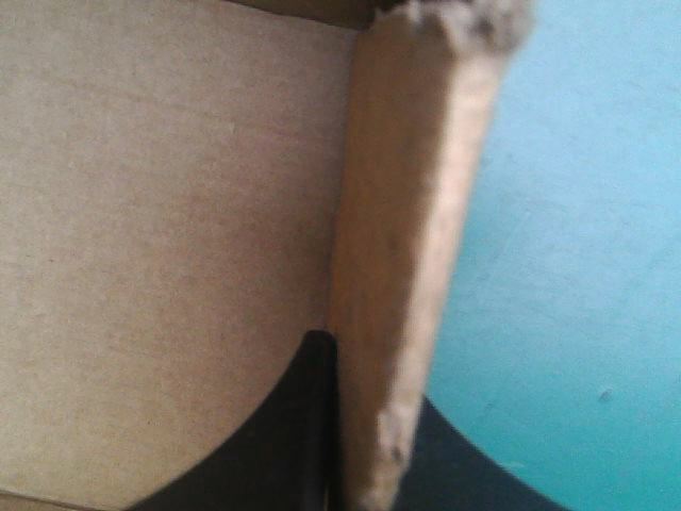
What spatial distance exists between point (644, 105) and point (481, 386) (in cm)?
9.8

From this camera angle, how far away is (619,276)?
0.165 meters

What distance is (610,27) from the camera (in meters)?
0.148

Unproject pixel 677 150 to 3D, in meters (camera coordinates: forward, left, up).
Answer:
(0.156, -0.099, 0.024)

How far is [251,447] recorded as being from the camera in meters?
0.074

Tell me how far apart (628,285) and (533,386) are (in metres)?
0.044

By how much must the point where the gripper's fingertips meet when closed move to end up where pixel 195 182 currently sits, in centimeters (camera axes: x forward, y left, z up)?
(2.5, 4.2, 4.6)

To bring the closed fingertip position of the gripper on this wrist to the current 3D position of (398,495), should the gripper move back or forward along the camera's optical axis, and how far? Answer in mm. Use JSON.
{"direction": "back", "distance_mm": 60}

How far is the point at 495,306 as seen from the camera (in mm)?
167

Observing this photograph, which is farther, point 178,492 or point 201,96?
point 201,96

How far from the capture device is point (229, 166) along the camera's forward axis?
14.6 centimetres

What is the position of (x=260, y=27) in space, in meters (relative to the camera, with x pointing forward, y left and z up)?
(0.137, 0.021, 0.053)

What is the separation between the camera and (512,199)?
0.158 meters

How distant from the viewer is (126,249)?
0.153m

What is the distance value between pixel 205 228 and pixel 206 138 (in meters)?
0.025

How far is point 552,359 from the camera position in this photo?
0.562ft

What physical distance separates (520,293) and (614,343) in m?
0.036

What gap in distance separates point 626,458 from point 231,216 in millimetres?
154

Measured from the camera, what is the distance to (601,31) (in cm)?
14.8

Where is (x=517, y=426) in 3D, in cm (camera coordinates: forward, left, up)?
(17.7, -5.9, -6.5)

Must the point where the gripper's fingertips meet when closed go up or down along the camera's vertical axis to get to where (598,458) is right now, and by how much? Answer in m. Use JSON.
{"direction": "down", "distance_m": 0.045}

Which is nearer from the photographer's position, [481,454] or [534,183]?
[481,454]

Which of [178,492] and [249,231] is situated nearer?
[178,492]

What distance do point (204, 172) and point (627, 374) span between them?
14.8 centimetres

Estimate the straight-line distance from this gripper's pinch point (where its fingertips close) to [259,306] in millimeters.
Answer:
44
